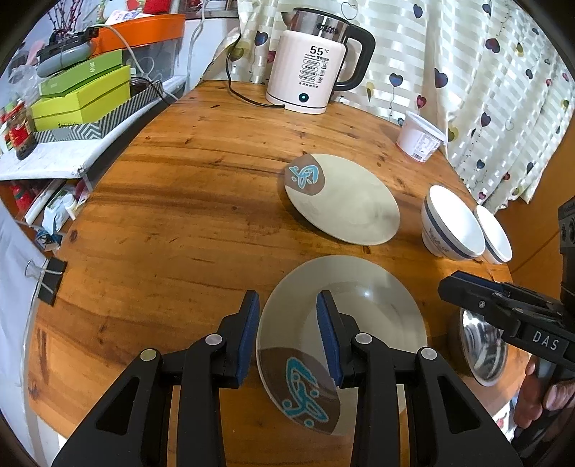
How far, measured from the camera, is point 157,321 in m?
0.145

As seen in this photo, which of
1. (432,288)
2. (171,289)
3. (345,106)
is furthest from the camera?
(345,106)

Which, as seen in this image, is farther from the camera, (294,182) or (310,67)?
(310,67)

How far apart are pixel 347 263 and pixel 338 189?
11.5 centimetres

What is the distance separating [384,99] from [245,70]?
0.433 metres

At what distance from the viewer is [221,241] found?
0.200 metres

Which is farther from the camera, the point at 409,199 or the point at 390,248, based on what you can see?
the point at 409,199

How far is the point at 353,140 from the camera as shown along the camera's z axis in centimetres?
38.5

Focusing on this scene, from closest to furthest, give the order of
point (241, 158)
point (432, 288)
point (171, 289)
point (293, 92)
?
point (171, 289), point (432, 288), point (241, 158), point (293, 92)

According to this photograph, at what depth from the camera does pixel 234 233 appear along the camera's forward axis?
207mm

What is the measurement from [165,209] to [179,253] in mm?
57

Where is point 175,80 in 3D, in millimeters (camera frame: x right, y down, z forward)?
(-317, -460, 450)

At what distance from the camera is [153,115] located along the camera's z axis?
395mm

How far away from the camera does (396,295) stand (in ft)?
0.608

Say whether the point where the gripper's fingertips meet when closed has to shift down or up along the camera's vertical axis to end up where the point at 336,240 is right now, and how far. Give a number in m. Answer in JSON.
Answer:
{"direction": "up", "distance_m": 0.035}

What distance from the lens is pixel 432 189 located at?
0.774 feet

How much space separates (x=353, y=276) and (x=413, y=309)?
0.224ft

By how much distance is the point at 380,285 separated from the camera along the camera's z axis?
19.0 cm

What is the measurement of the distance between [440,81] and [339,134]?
44.6cm

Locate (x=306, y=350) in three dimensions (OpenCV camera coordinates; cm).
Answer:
(1.5, 8.0, 14.8)

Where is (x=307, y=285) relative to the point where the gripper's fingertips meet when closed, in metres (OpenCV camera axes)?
(0.017, 0.000, 0.042)

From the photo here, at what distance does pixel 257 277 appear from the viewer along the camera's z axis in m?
0.188

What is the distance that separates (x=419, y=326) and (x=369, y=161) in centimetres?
29.0

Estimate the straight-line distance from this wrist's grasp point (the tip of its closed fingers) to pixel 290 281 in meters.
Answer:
0.037

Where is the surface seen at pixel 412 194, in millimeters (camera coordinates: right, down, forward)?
(217, -79, 329)

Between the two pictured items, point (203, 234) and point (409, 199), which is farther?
point (409, 199)

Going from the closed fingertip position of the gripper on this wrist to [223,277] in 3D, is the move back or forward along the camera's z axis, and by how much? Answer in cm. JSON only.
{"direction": "forward", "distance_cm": 5.0}
